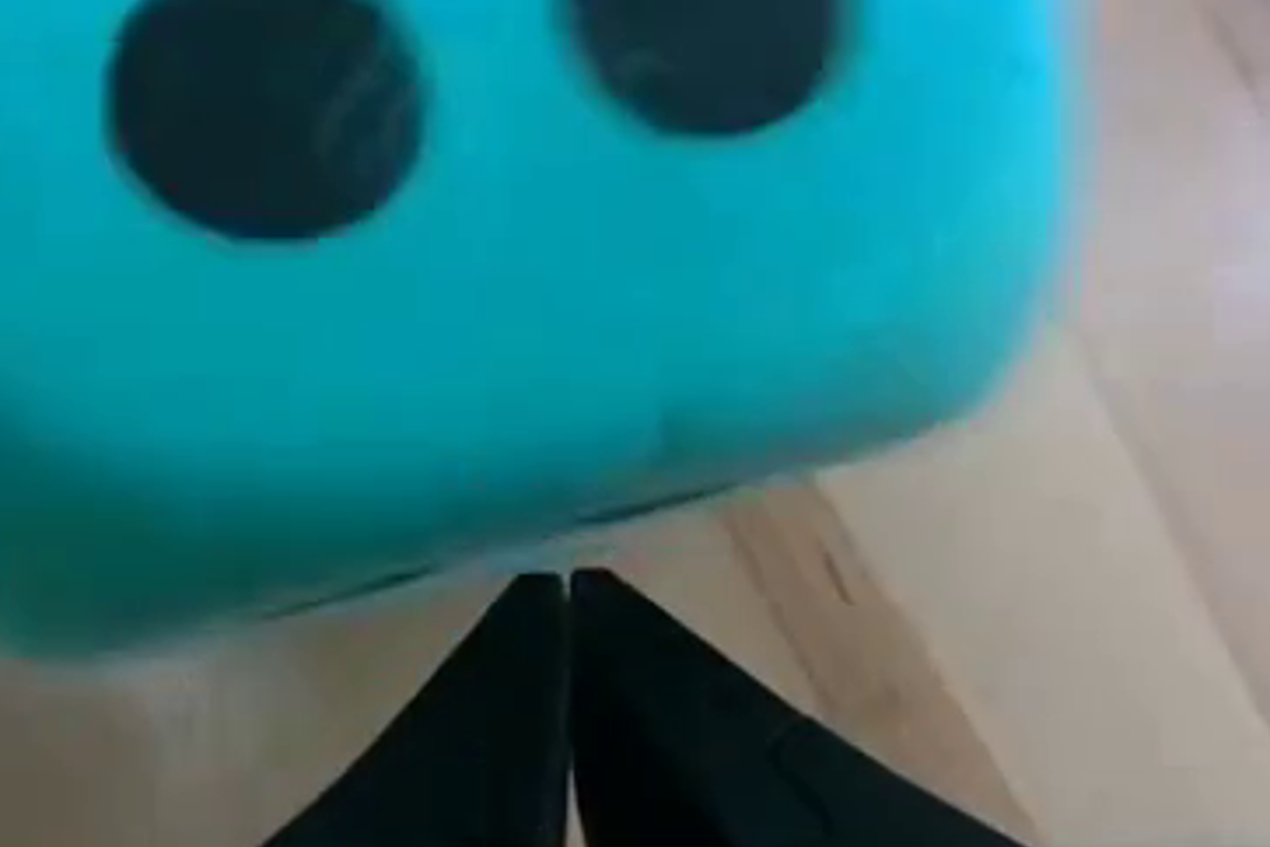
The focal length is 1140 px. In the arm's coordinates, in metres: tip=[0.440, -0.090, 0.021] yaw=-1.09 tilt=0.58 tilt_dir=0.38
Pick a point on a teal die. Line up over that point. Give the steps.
Teal die: pixel (411, 183)
Where the gripper would land: (552, 644)
Gap right in the picture ≈ -0.017 m
Gap up in the picture ≈ 0.021 m
Picture right, in the arm's axes = (cos(yaw), sin(yaw)) = (cos(-1.09), sin(-1.09)) = (0.462, -0.887)
Picture up, in the arm's axes = (-sin(yaw), cos(yaw)) = (0.887, 0.462)
Move = gap right × picture right + gap up × picture up = -0.017 × (0.462, -0.887) + 0.021 × (0.887, 0.462) = (0.011, 0.025) m
Target = tip + move = (0.440, -0.090) + (0.011, 0.025) = (0.451, -0.065) m
Distance to move = √(0.011² + 0.025²) = 0.027 m
Lined up before moving (within 0.02 m)? 0.027 ≥ 0.02, so no
